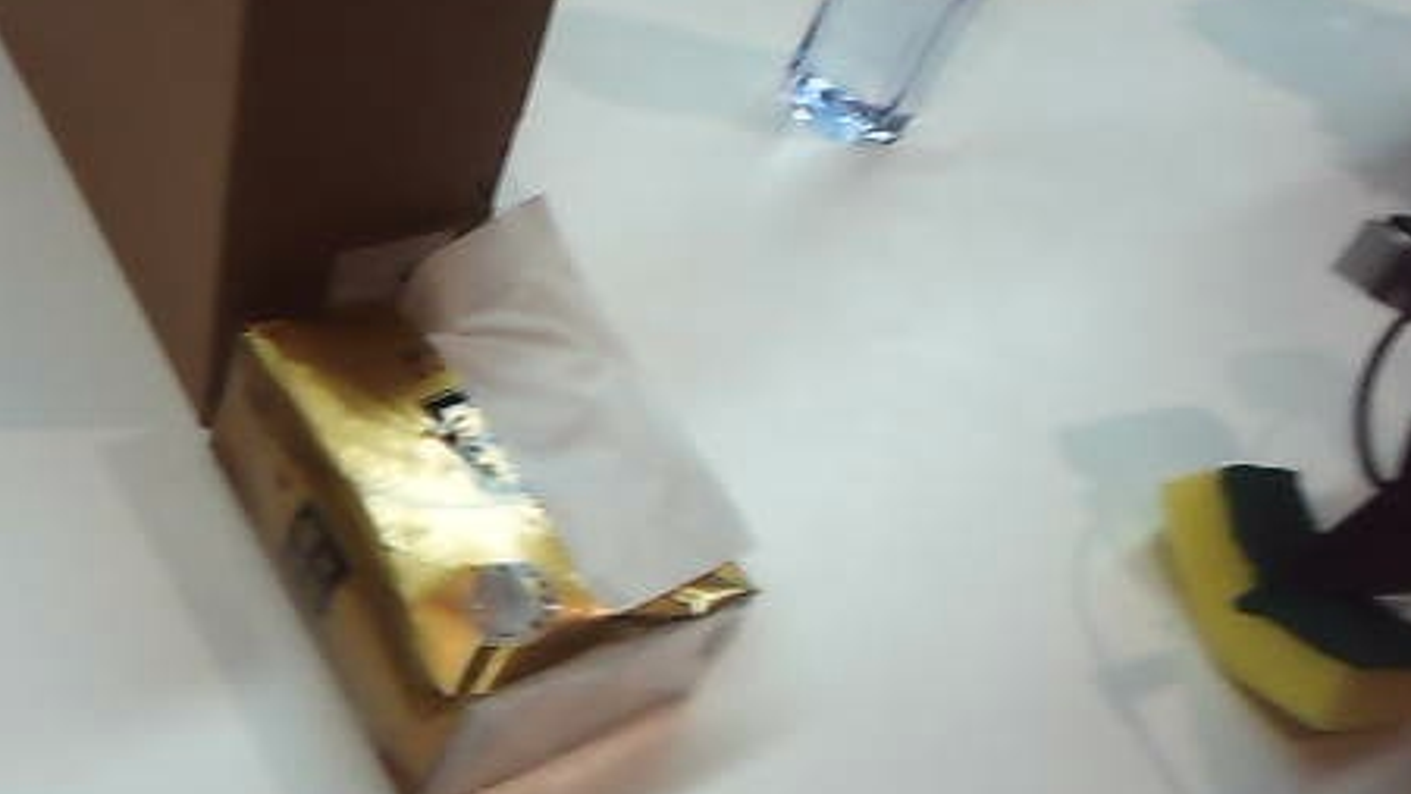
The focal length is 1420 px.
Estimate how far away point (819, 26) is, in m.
0.631
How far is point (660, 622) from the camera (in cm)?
37.3
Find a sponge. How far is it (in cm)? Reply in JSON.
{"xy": [1334, 660], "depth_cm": 45.9}
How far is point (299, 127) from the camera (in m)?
0.367
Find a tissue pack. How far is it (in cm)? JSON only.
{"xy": [465, 629], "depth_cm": 35.5}
